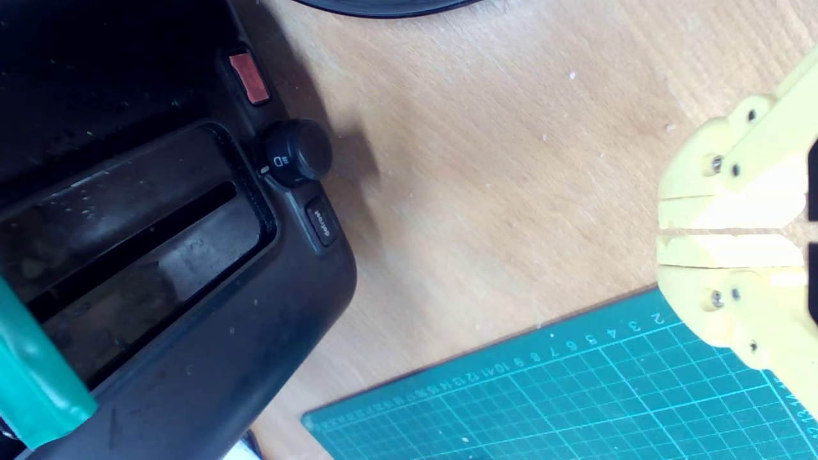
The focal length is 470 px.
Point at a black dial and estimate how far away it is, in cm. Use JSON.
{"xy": [296, 139], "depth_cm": 25.3}
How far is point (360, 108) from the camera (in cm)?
30.4
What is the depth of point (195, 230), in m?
0.22
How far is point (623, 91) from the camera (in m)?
0.23
